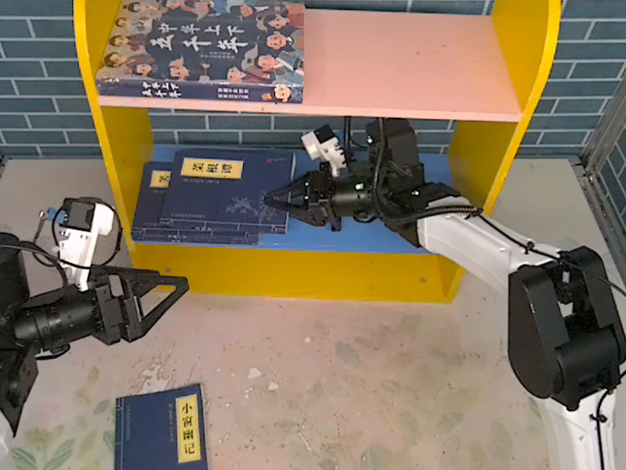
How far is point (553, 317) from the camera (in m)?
0.588
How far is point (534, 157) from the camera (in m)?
1.270
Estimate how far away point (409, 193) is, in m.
0.792
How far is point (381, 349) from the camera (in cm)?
98.3
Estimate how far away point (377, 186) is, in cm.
82.1
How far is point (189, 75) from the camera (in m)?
0.724
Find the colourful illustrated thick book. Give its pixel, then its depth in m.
(177, 48), 0.759 m
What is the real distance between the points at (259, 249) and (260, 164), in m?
0.128
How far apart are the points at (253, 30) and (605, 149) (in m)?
0.834
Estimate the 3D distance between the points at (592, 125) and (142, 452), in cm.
101.3
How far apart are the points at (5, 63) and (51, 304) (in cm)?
66.2
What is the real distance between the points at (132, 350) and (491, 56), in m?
0.666
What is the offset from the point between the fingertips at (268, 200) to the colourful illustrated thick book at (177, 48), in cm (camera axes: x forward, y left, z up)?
-16.6, 10.9, 17.8
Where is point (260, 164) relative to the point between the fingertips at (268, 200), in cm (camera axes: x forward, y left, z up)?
2.5, 1.2, 5.5
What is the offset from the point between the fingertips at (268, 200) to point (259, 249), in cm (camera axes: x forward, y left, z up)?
0.8, 1.3, -7.2
